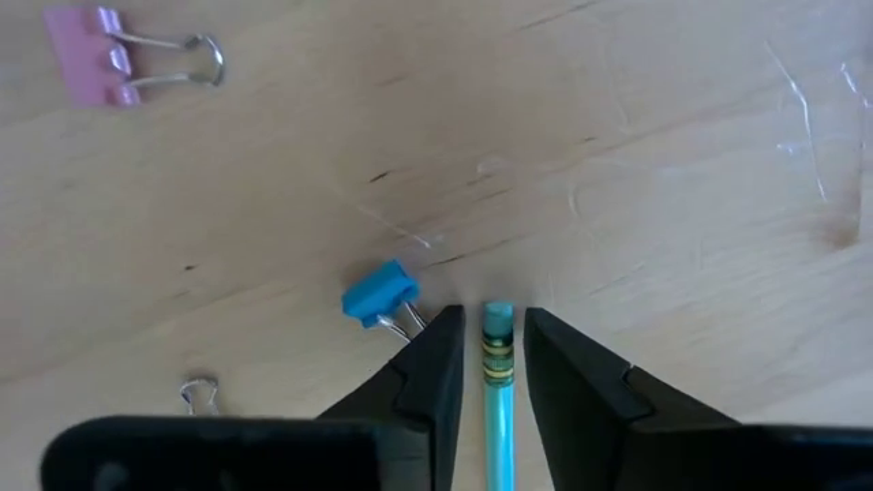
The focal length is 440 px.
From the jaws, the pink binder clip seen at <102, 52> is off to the left as seen in the photo.
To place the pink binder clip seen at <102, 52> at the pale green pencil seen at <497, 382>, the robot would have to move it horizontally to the right in the image.
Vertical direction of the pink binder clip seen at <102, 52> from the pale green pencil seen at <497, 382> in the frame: up
